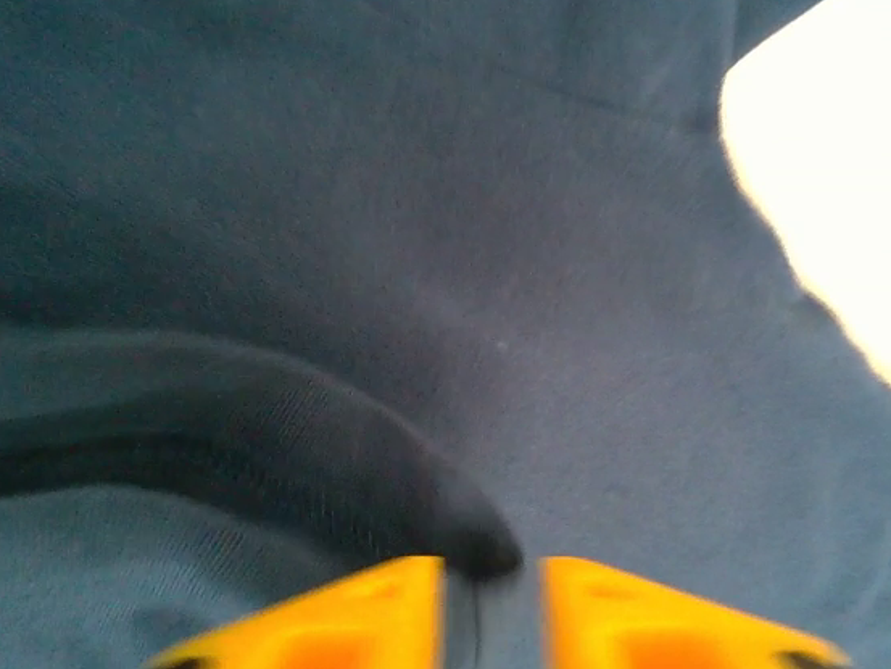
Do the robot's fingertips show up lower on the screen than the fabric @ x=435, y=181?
Yes.
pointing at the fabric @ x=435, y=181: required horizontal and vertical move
Correction is 0.4 inches left and 1.9 inches up.
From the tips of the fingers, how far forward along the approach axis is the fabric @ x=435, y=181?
Estimated 2.0 inches.
